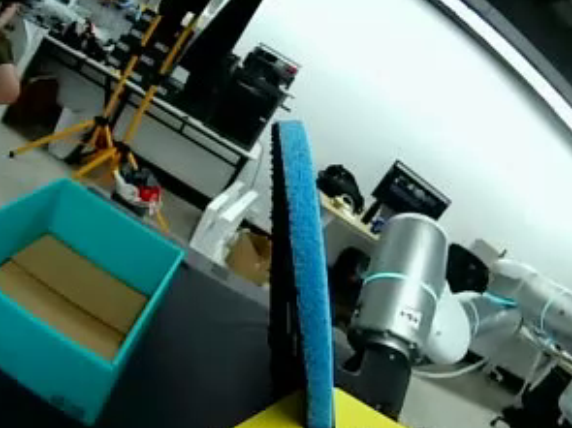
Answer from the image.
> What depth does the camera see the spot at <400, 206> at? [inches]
127 in.
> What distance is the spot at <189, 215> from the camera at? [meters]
3.22 m.
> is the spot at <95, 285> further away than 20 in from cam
Yes.
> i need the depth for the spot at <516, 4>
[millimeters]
2459 mm.
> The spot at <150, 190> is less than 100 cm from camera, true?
No.
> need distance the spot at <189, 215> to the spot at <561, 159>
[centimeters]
339 cm.
